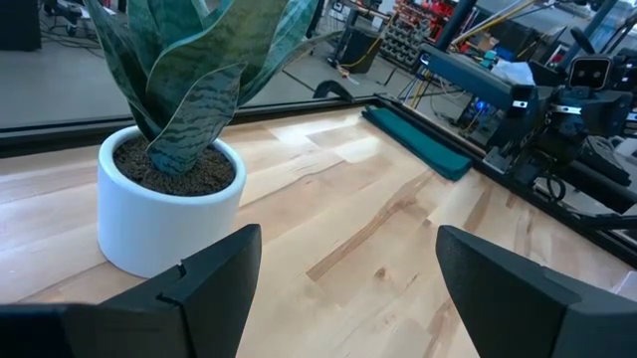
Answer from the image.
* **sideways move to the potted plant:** 7cm left
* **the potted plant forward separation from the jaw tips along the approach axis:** 8cm
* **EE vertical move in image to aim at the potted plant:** Up
